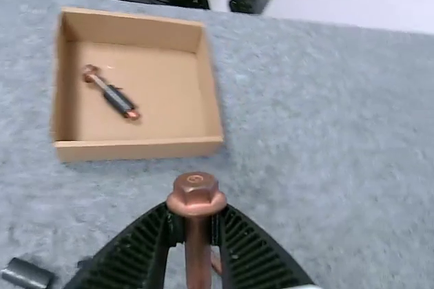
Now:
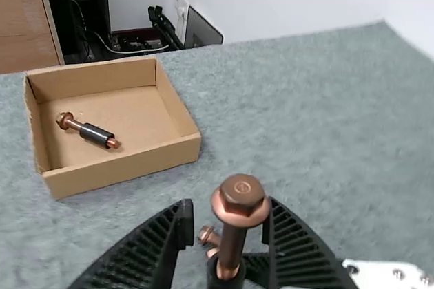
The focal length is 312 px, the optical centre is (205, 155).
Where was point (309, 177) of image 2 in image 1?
[315, 202]
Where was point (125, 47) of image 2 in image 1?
out of view
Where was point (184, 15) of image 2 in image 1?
out of view
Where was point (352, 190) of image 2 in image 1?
[350, 228]
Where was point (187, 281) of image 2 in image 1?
[172, 279]
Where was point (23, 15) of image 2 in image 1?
out of view
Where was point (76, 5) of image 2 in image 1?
out of view
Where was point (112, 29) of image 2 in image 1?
out of view
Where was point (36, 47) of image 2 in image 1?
out of view
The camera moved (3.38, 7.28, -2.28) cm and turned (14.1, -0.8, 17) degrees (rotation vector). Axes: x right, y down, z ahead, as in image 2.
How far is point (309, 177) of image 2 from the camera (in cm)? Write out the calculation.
In image 1: (315, 202)
Lens distortion: small
Without the rotation = (315, 202) rotated by (-14.1, 0.8, -17) degrees = (348, 246)
Shift in y = 246 - 177 = 69 px
Pixels from centre = 246 - 155 = 91 px
Depth = (focal length * move down - pixels from centre * move ahead) / shift = (312 * 7.28 - 91 * (-2.28)) / 69 = (2271.36 - (-207.48)) / 69 = 2478.84 / 69 = 35.9 cm
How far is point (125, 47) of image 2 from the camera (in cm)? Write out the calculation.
In image 1: out of view, so can't triangulate
Depth by eye ≈ 156.1 cm
